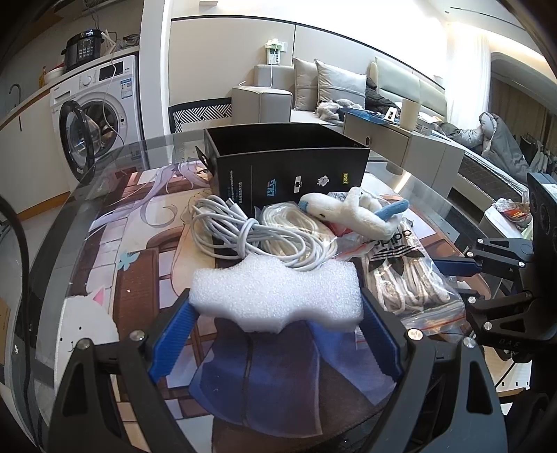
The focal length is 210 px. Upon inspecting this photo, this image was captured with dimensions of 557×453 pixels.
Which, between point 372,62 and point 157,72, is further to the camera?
point 372,62

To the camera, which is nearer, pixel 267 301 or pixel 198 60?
pixel 267 301

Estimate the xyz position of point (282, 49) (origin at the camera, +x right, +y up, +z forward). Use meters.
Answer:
(0.040, 1.510, 1.294)

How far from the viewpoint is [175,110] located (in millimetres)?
1353

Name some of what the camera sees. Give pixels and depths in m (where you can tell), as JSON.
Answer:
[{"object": "round table", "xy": [104, 195], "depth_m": 0.251}, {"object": "open black box", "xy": [289, 174], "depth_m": 0.205}, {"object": "white foam block", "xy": [275, 296], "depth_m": 0.103}, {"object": "bagged white rope", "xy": [296, 227]}]

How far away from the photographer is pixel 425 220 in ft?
0.827

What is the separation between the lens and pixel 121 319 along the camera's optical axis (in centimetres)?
12.1

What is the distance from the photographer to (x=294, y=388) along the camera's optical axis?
10.3 cm

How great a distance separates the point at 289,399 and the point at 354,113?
1071 mm

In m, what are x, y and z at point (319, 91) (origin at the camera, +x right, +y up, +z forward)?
(0.315, 1.046, 1.334)

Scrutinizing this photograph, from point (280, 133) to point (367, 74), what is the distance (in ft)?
7.365

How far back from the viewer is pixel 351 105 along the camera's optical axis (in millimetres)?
1298

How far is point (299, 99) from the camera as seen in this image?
56.80 inches

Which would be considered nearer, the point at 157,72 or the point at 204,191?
the point at 204,191

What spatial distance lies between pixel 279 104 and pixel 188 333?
113.8cm

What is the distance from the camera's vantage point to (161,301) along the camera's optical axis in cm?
14.0

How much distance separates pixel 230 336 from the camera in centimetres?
12.8

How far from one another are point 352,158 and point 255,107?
3.343 ft
